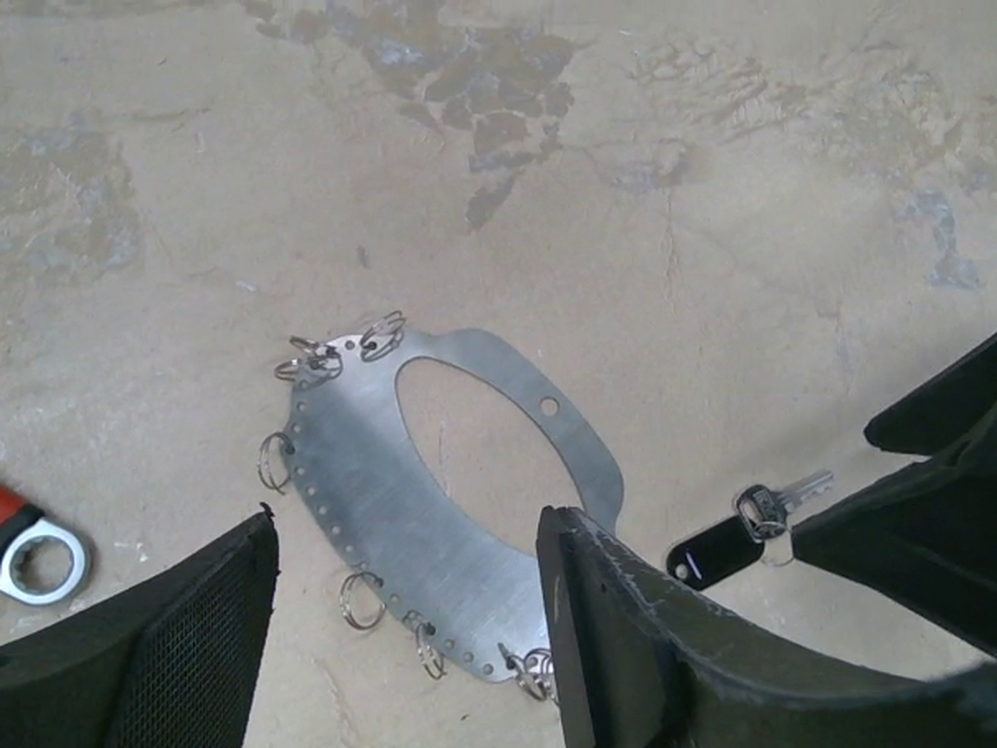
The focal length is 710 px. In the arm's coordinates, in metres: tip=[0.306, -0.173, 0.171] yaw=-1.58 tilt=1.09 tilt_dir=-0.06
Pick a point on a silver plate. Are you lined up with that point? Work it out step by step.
Silver plate: pixel (458, 578)
Spot straight below the gripper: (396, 551)
Error right in the image ≈ 0.026 m
Error up in the image ≈ -0.012 m
Image right, in the arm's axes = (cos(yaw), sin(yaw)) = (cos(-1.58), sin(-1.58)) = (-0.009, -1.000)
Image up, in the arm's axes = (-sin(yaw), cos(yaw)) = (1.000, -0.009)
Move = error right × image right + error up × image up = 0.026 × (-0.009, -1.000) + (-0.012) × (1.000, -0.009) = (-0.012, -0.026) m
Target = tip + move = (0.306, -0.173) + (-0.012, -0.026) = (0.294, -0.199) m
Length of the move = √((-0.012)² + (-0.026)²) = 0.029 m
Lined up (within 0.02 m)? 0.029 ≥ 0.02, so no
